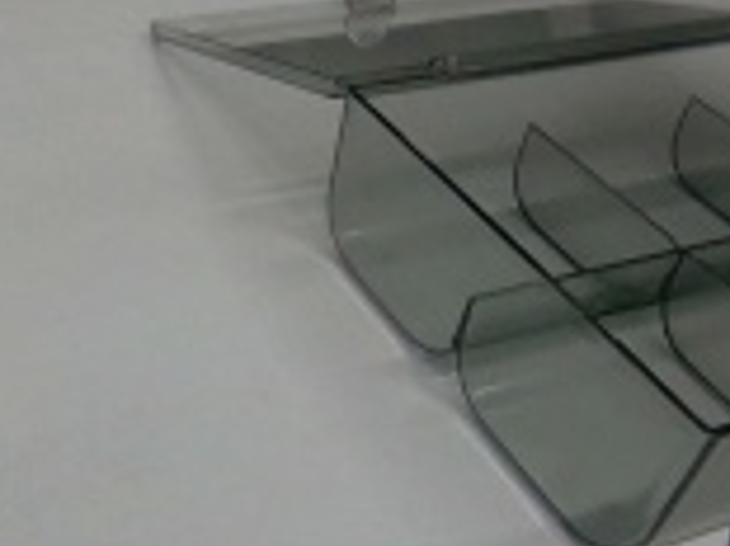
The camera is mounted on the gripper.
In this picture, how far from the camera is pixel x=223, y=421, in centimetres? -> 22.3 centimetres or so.
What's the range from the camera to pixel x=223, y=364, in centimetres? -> Approximately 23.6 centimetres.
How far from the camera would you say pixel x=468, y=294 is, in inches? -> 9.1 inches from the camera.
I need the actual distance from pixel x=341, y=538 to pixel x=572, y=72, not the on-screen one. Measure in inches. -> Straight line: 6.0 inches.
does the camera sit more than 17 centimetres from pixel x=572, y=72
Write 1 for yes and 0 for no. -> 1
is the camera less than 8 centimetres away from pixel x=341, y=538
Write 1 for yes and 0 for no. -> 0
